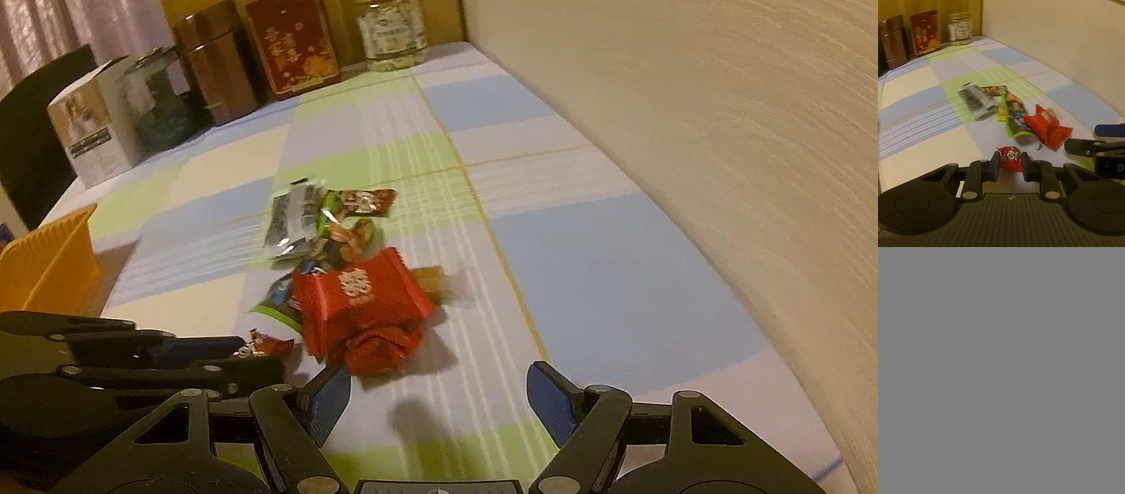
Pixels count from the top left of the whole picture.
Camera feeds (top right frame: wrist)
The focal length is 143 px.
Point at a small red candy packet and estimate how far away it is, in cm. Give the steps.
Location: (1011, 159)
Endpoints: (1007, 146), (1012, 171)
Size in the image = sqrt((1012 - 1007)^2 + (171 - 146)^2) = 25 px
Actual size: about 2.8 cm
Depth = focal length * actual size / size in the image = 143 * 2.8 / 25 = 16.0 cm
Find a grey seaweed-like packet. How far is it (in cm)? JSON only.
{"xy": [976, 100], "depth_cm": 22.7}
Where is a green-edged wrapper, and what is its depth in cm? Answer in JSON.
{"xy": [1015, 121], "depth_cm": 18.3}
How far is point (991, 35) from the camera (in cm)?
55.1
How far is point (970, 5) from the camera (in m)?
0.467
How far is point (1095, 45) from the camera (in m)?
0.254
